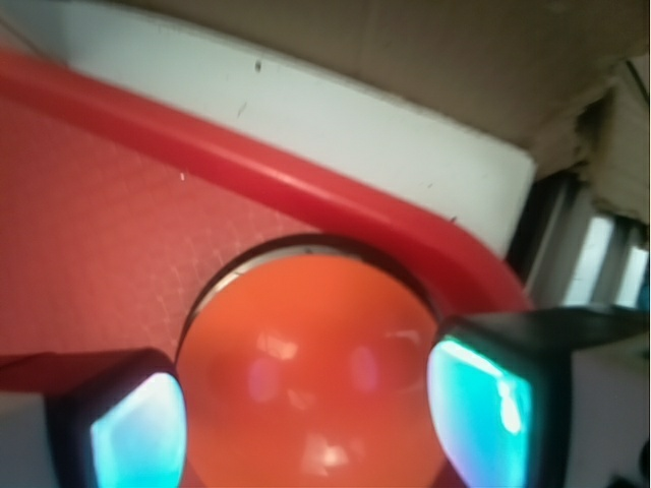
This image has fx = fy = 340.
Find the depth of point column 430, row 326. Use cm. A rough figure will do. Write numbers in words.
eight centimetres
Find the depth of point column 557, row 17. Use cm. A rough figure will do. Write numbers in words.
eight centimetres
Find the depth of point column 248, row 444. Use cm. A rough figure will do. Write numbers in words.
eight centimetres
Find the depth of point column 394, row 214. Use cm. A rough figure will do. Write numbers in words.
eleven centimetres
